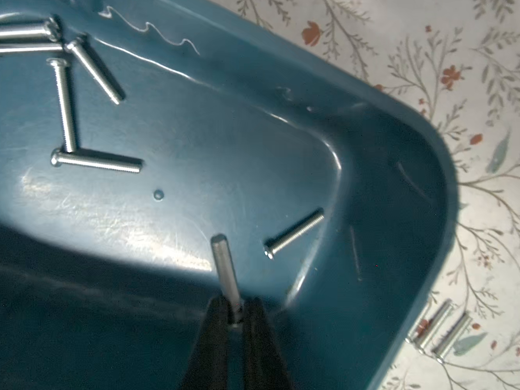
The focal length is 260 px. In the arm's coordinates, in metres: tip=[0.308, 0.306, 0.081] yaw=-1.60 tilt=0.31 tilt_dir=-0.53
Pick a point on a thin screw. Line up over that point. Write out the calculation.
Thin screw: at (274, 247)
Where the gripper would land: (239, 306)
Gap right in the picture ≈ 0.033 m
Gap up in the picture ≈ -0.016 m, after correcting for the viewing angle (in raw pixels, the point is above the landing spot)
Picture right, in the arm's axes = (cos(yaw), sin(yaw)) = (cos(-1.60), sin(-1.60)) = (-0.029, -1.000)
Picture up, in the arm's axes = (-sin(yaw), cos(yaw)) = (1.000, -0.029)
Move = gap right × picture right + gap up × picture up = 0.033 × (-0.029, -1.000) + (-0.016) × (1.000, -0.029) = (-0.017, -0.033) m
New position = tip + move = (0.308, 0.306) + (-0.017, -0.033) = (0.291, 0.273) m
Length of the move = √((-0.017)² + (-0.033)²) = 0.037 m
Lined up before the move (within 0.02 m)? 0.037 ≥ 0.02, so no
